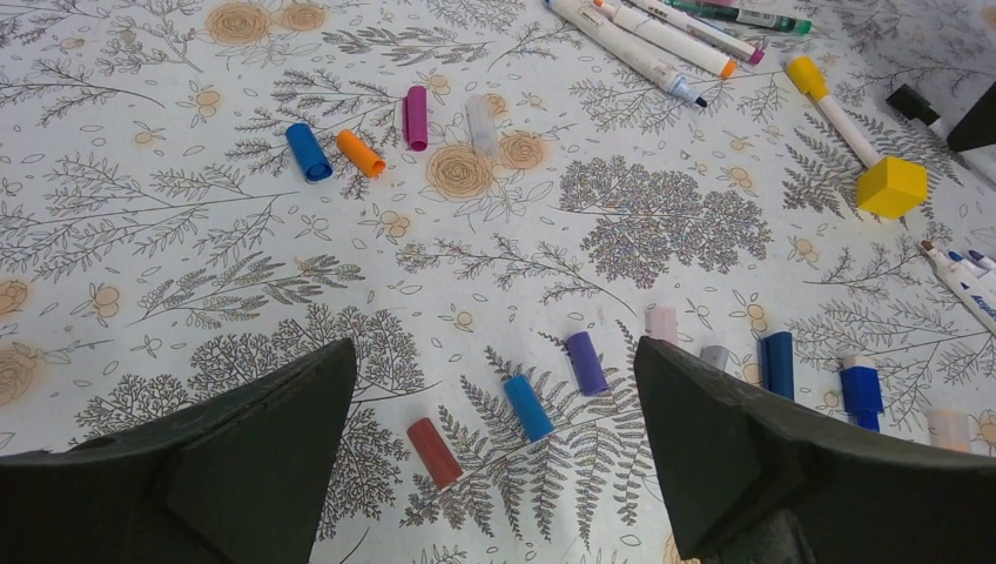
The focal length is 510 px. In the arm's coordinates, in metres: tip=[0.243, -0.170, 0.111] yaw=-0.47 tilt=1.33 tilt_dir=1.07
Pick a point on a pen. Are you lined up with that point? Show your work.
Pen: pixel (613, 38)
Going straight down, the gripper lands at: (468, 420)
Error right in the image ≈ 0.091 m
Error up in the image ≈ 0.258 m
Image right, in the arm's axes = (cos(yaw), sin(yaw)) = (cos(-0.47), sin(-0.47)) = (0.892, -0.453)
Image up, in the arm's axes = (-sin(yaw), cos(yaw)) = (0.453, 0.892)
Move = error right · image right + error up · image up = 0.091 · (0.892, -0.453) + 0.258 · (0.453, 0.892) = (0.198, 0.189) m
Goal = tip + move = (0.243, -0.170) + (0.198, 0.189) = (0.441, 0.019) m
Distance to move = √(0.198² + 0.189²) = 0.274 m
Lined up (within 0.02 m)? 0.274 ≥ 0.02, so no
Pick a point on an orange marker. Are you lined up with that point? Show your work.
Orange marker: pixel (368, 161)
Going straight down, the gripper lands at: (468, 420)
Error right in the image ≈ -0.062 m
Error up in the image ≈ 0.139 m
Image right, in the arm's axes = (cos(yaw), sin(yaw)) = (cos(-0.47), sin(-0.47)) = (0.892, -0.453)
Image up, in the arm's axes = (-sin(yaw), cos(yaw)) = (0.453, 0.892)
Move = error right · image right + error up · image up = -0.062 · (0.892, -0.453) + 0.139 · (0.453, 0.892) = (0.008, 0.152) m
Goal = tip + move = (0.243, -0.170) + (0.008, 0.152) = (0.251, -0.018) m
Distance to move = √(0.008² + 0.152²) = 0.152 m
Lined up (within 0.02 m)? 0.152 ≥ 0.02, so no
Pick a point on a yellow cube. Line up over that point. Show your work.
Yellow cube: pixel (894, 181)
Going straight down, the gripper lands at: (468, 420)
Error right in the image ≈ 0.251 m
Error up in the image ≈ 0.142 m
Image right, in the arm's axes = (cos(yaw), sin(yaw)) = (cos(-0.47), sin(-0.47)) = (0.892, -0.453)
Image up, in the arm's axes = (-sin(yaw), cos(yaw)) = (0.453, 0.892)
Move = error right · image right + error up · image up = 0.251 · (0.892, -0.453) + 0.142 · (0.453, 0.892) = (0.288, 0.013) m
Goal = tip + move = (0.243, -0.170) + (0.288, 0.013) = (0.531, -0.157) m
Distance to move = √(0.288² + 0.013²) = 0.288 m
Lined up before the move (within 0.02 m)? 0.288 ≥ 0.02, so no
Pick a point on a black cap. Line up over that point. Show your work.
Black cap: pixel (907, 102)
Going straight down, the gripper lands at: (468, 420)
Error right in the image ≈ 0.303 m
Error up in the image ≈ 0.226 m
Image right, in the arm's axes = (cos(yaw), sin(yaw)) = (cos(-0.47), sin(-0.47)) = (0.892, -0.453)
Image up, in the arm's axes = (-sin(yaw), cos(yaw)) = (0.453, 0.892)
Move = error right · image right + error up · image up = 0.303 · (0.892, -0.453) + 0.226 · (0.453, 0.892) = (0.373, 0.064) m
Goal = tip + move = (0.243, -0.170) + (0.373, 0.064) = (0.616, -0.106) m
Distance to move = √(0.373² + 0.064²) = 0.378 m
Lined up before the move (within 0.02 m)? 0.378 ≥ 0.02, so no
